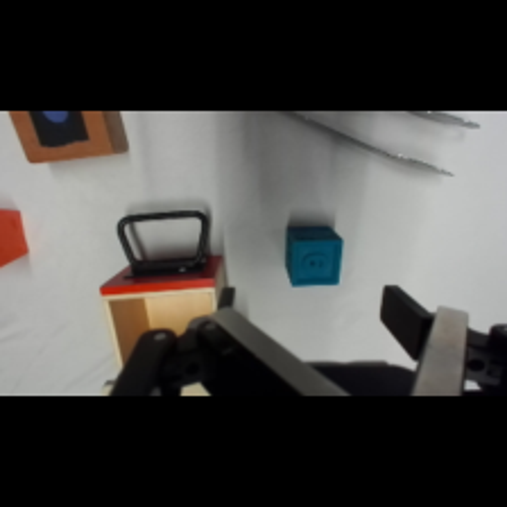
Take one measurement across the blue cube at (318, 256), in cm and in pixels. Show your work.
True span ≈ 5.7 cm
Opposite edges: (288, 256), (340, 256)
Apparent span = 340 − 288 = 52 px
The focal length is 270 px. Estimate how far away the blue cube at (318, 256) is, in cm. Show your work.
Distance from the camera = focal length × true span / apparent span = 270 × 5.7 / 52 = 29.6 cm
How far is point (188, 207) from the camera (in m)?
0.325
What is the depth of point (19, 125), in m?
0.258
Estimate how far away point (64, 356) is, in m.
0.398
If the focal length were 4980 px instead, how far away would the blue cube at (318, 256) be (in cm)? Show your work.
Distance from the camera = focal length × true span / apparent span = 4980 × 5.7 / 52 = 545.9 cm
